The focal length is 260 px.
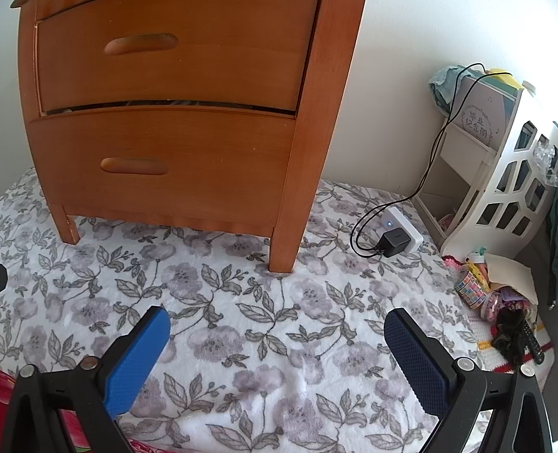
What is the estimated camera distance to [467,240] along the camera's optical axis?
0.533m

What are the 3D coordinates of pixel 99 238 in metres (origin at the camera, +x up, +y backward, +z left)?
(-0.023, -0.424, 0.360)

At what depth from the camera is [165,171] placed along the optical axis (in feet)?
0.996

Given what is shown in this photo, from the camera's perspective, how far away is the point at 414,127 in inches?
25.02

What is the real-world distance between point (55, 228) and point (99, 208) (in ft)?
0.760

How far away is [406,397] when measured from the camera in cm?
29.0

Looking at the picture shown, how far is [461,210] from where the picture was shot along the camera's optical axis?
21.89 inches

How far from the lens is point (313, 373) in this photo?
316mm

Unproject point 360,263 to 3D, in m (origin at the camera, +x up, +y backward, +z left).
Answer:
(-0.072, -0.491, -0.161)

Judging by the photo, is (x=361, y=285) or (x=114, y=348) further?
(x=361, y=285)

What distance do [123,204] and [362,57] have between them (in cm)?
62.6

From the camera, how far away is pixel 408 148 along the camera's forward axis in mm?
680

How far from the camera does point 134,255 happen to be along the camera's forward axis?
41.6 cm

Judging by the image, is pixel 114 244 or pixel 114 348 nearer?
pixel 114 348

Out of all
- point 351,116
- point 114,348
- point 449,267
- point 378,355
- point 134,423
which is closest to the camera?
point 114,348

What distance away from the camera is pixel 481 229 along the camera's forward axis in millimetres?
521

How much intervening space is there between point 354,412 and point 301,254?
0.980 ft

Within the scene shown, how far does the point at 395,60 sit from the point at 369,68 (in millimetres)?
80

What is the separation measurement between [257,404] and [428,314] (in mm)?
355

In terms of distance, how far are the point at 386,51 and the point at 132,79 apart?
0.598 meters

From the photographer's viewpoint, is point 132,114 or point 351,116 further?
point 351,116

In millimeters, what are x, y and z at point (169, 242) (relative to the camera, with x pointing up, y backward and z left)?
(-29, -455, 208)

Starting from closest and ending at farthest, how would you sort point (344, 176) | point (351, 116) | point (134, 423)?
1. point (134, 423)
2. point (351, 116)
3. point (344, 176)
